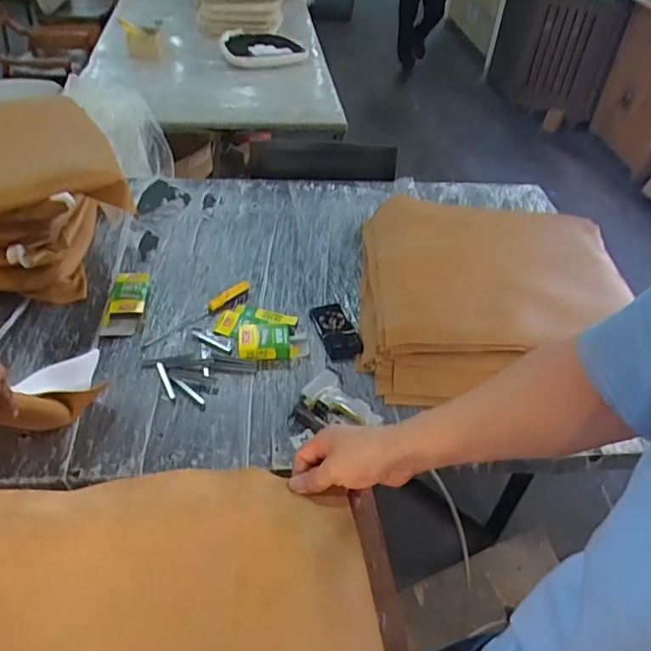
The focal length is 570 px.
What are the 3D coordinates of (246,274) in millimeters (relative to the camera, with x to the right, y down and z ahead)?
(-195, -128, 1419)

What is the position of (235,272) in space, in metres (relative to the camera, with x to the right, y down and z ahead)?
(-0.226, -0.134, 1.443)

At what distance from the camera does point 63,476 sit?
0.99 m

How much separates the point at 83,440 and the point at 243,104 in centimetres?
206.5

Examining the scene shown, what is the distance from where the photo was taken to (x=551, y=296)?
134.2cm

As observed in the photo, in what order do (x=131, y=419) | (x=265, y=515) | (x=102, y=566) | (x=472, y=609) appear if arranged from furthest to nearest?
(x=472, y=609) → (x=131, y=419) → (x=265, y=515) → (x=102, y=566)

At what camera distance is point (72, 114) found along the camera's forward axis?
4.544 feet

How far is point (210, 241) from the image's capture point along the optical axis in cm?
153.9

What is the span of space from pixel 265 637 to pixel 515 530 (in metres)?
1.37

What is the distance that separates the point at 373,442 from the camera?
569mm

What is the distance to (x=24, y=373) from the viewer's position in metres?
1.14

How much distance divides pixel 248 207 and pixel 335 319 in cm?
55.6

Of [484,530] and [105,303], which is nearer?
[105,303]

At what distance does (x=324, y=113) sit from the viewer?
100.52 inches

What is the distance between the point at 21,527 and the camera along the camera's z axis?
0.54m

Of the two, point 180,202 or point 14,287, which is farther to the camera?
point 180,202

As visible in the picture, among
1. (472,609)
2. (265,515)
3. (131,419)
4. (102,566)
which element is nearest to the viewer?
(102,566)

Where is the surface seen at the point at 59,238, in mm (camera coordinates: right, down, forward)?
(-613, -200, 1320)

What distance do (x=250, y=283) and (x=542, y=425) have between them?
0.99 meters

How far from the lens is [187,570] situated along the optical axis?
20.55 inches

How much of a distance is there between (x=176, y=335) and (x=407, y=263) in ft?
1.79

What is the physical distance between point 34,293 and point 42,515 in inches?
35.72

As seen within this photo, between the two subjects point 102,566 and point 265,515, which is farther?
point 265,515
